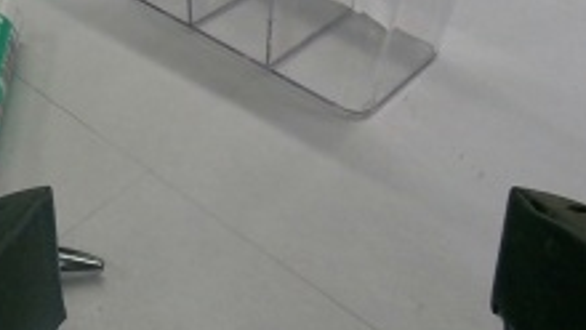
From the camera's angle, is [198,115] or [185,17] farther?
[185,17]

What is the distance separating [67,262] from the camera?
0.502ft

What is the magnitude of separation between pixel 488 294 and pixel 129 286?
10.0cm

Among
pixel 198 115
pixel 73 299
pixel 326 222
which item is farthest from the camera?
pixel 198 115

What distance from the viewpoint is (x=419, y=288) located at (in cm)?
16.5

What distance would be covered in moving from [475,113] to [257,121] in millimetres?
79

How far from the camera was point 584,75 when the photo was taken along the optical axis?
238 mm

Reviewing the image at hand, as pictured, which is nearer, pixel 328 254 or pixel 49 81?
pixel 328 254

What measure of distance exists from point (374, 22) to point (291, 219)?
0.07m

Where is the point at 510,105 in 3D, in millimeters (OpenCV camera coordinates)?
(78, -22, 223)

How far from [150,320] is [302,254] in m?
0.05

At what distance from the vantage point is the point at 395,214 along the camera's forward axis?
18.3cm

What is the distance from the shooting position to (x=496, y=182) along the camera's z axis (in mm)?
195

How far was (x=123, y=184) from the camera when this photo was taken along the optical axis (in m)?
0.18

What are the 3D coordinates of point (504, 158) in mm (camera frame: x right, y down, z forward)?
(70, -2, 203)

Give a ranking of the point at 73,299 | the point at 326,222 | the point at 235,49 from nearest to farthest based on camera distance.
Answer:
1. the point at 73,299
2. the point at 326,222
3. the point at 235,49

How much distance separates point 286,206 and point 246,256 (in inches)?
0.90

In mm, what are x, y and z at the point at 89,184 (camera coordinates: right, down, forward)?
(-65, 6, 179)

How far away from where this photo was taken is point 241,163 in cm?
19.2

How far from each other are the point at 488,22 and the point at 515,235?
18.6 centimetres

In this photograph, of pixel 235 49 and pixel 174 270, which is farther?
pixel 235 49

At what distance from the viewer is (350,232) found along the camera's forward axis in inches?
6.92

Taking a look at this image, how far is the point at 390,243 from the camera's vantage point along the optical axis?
17.5 centimetres
